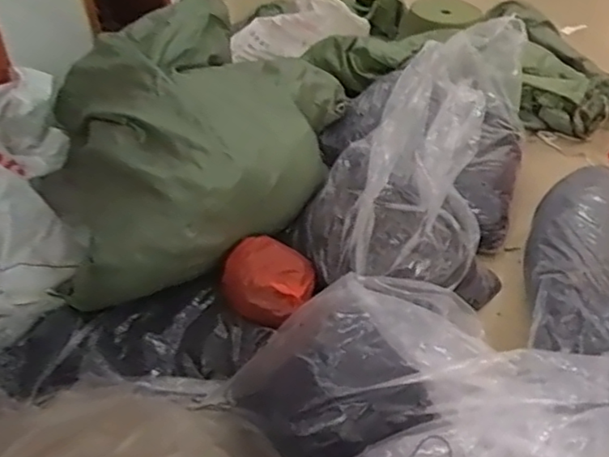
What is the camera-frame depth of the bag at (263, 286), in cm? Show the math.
Edges: (229, 253), (310, 298)
Actual size across the view ≈ 16.6 cm
Size in the image = √((310 - 229)² + (298 - 253)²) = 93 px
Focal length ≈ 620 px
Depth = focal length · actual size / size in the image = 620 · 16.6 / 93 = 110.7 cm
